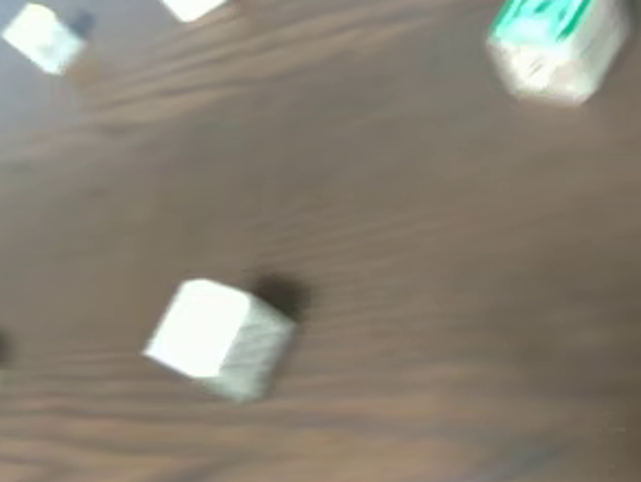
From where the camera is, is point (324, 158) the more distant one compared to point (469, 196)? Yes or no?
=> yes
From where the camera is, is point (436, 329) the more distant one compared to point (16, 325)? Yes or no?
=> no
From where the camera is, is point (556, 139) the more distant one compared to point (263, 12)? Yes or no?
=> no
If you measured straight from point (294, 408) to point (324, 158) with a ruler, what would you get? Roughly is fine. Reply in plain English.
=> The segment joining point (294, 408) and point (324, 158) has a length of 4 inches.
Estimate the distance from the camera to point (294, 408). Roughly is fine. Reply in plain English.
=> The scene depth at point (294, 408) is 10 inches.
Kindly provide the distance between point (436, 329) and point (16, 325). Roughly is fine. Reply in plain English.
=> Point (436, 329) and point (16, 325) sit about 9 inches from each other.
